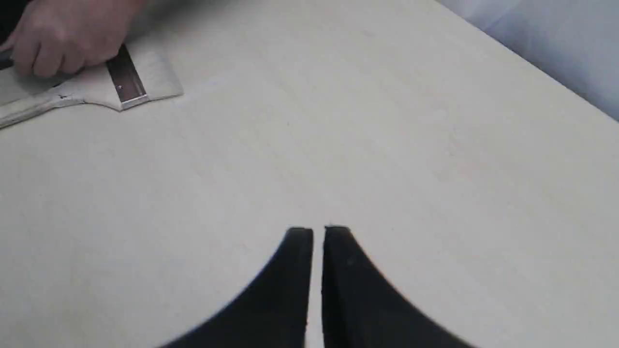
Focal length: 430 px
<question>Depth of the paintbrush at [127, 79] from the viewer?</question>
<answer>It's 48.4 centimeters away.</answer>
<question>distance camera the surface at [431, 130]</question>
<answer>46.4 centimeters.</answer>
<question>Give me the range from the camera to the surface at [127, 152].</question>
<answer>I'd say 43.6 centimeters.</answer>
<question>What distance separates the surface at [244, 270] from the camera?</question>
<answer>Estimated at 37.4 centimeters.</answer>
